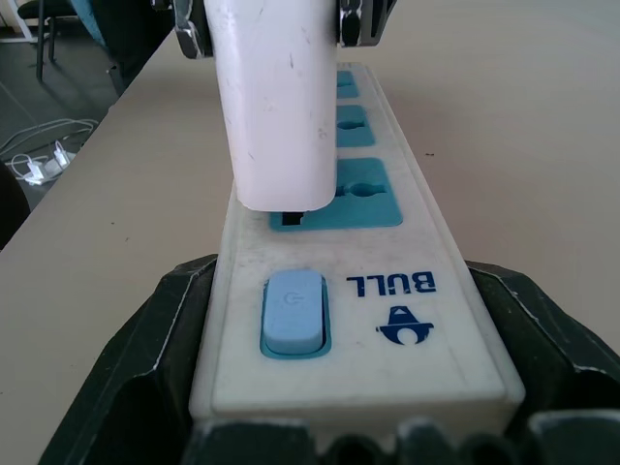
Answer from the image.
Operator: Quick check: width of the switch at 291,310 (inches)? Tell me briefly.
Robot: For the switch at 291,310, the width is 0.4 inches.
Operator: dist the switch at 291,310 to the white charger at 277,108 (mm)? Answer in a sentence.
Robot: Measured in 3D, the distance from the switch at 291,310 to the white charger at 277,108 is 37 millimetres.
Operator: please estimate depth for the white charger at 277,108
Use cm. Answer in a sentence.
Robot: The camera is separated from the white charger at 277,108 by 6.9 centimetres.
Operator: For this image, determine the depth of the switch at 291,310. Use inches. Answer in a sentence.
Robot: From the lens, the switch at 291,310 is about 2.7 inches away.
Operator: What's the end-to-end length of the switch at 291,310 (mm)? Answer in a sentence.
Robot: The overall length of the switch at 291,310 works out to 17 millimetres.
